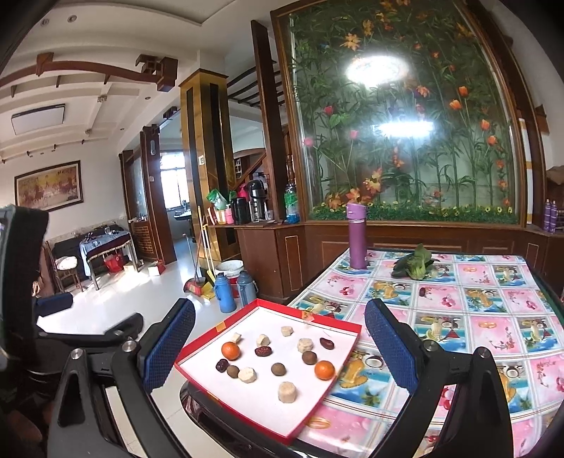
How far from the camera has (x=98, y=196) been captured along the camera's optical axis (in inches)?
136.07

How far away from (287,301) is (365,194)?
107.6cm

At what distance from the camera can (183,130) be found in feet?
6.954

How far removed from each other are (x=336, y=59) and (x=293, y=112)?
600 millimetres

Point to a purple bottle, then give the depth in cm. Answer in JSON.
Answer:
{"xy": [357, 240], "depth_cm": 67.9}

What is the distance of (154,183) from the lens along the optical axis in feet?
10.424

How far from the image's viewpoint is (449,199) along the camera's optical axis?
1.138 m

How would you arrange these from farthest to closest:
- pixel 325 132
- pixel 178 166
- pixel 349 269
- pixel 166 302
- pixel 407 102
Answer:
pixel 178 166
pixel 166 302
pixel 325 132
pixel 407 102
pixel 349 269

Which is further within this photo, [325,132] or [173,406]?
[325,132]

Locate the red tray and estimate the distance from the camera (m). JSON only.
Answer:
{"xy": [294, 418], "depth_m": 0.216}

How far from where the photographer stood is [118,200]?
3.861 metres

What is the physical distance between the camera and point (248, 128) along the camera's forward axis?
5193 mm

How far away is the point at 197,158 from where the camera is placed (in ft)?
6.805

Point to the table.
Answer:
(494, 317)

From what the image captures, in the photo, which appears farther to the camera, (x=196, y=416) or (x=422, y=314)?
(x=422, y=314)

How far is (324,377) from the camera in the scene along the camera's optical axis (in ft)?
0.899

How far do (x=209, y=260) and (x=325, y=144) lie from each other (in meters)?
1.676

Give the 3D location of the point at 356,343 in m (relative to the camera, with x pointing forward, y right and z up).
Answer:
(0.351, 0.144, -0.195)

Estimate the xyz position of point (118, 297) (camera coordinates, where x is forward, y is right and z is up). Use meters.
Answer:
(2.217, -2.117, -0.780)

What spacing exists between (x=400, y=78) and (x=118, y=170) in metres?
5.322
